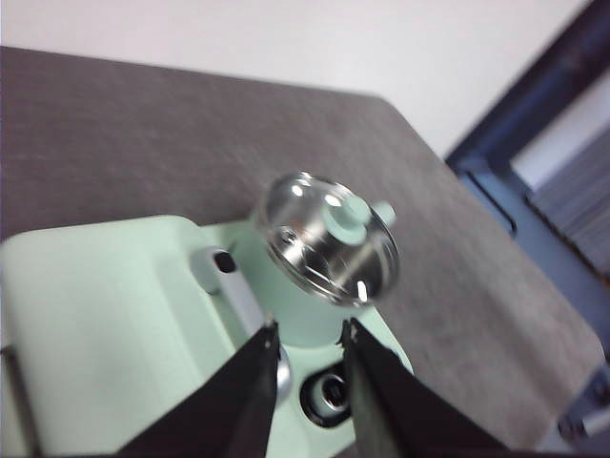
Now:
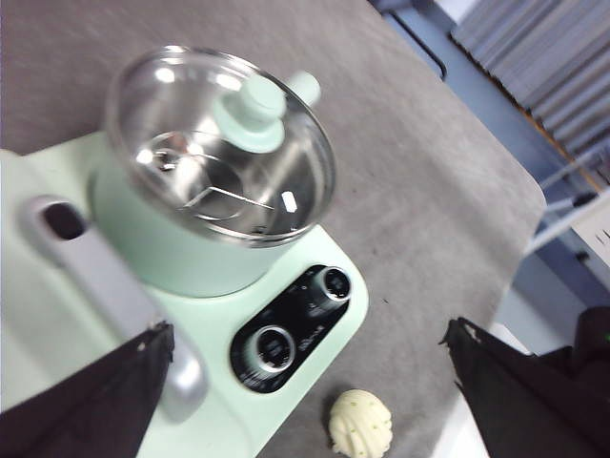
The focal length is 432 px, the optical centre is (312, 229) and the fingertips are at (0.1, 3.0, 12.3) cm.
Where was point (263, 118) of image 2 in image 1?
[355, 221]
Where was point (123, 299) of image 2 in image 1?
[251, 317]
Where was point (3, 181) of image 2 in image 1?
[186, 236]
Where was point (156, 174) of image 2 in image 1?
[281, 247]
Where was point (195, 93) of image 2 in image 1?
[310, 206]
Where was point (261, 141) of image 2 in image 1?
[350, 236]
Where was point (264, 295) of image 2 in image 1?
[331, 357]
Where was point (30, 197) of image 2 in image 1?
[202, 248]
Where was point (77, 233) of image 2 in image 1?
[231, 270]
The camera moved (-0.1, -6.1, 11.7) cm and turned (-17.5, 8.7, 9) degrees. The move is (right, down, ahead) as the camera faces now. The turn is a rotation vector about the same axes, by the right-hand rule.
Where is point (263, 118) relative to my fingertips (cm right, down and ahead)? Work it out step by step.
In image 1: (355, 221)
Lens distortion: small
With the camera's turn undone = (355, 221) rotated by (17.5, -8.7, -9) degrees = (277, 83)
Shift in y = 83 - 118 = -35 px
Pixels from centre = 83 - 229 = -146 px
Depth = (focal length × move down - pixels from centre × move ahead) / shift = (432 × (-6.1) - (-146) × 11.7) / (-35) = (-2635.2 - (-1708.2)) / (-35) = -927 / (-35) = 26.5 cm
Right of the camera = (x - centre x) × depth / focal length = (263 - 312) × 26.5 / 432 = -3.0 cm
Down from the camera = (y - centre y) × depth / focal length = (118 - 229) × 26.5 / 432 = -6.8 cm
From the fingertips = (right, down, depth) - fingertips = (-3.0, -6.8, 26.5) - (0.1, 3.0, 12.3) = (-3.1, -9.8, 14.2) cm
If I closed now, would that point be between the fingertips? no
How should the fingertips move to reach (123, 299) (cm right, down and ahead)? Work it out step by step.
In image 1: (251, 317)
Lens distortion: small
With the camera's turn undone = (251, 317) rotated by (17.5, -8.7, -9) degrees = (188, 198)
Shift in y = 198 - 299 = -101 px
Pixels from centre = 198 - 229 = -31 px
Depth = (focal length × move down - pixels from centre × move ahead) / shift = (432 × (-6.1) - (-31) × 11.7) / (-101) = (-2635.2 - (-362.7)) / (-101) = -2272.5 / (-101) = 22.5 cm
Right of the camera = (x - centre x) × depth / focal length = (123 - 312) × 22.5 / 432 = -9.8 cm
Down from the camera = (y - centre y) × depth / focal length = (299 - 229) × 22.5 / 432 = 3.6 cm
From the fingertips = (right, down, depth) - fingertips = (-9.8, 3.6, 22.5) - (0.1, 3.0, 12.3) = (-9.9, 0.6, 10.2) cm
If I closed now, would that point be between the fingertips? no
